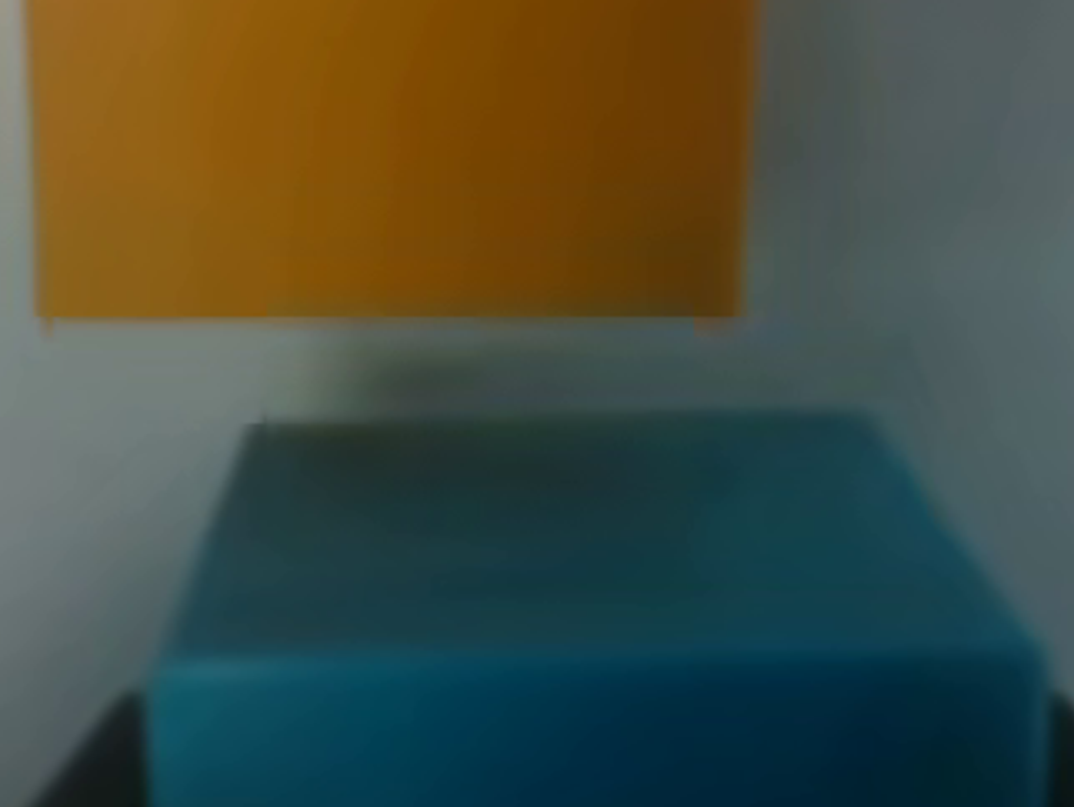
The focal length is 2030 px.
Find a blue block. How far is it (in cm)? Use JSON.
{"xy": [582, 738], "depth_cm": 9.6}
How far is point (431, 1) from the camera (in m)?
0.110
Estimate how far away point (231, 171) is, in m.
0.111
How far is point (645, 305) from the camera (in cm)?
11.5
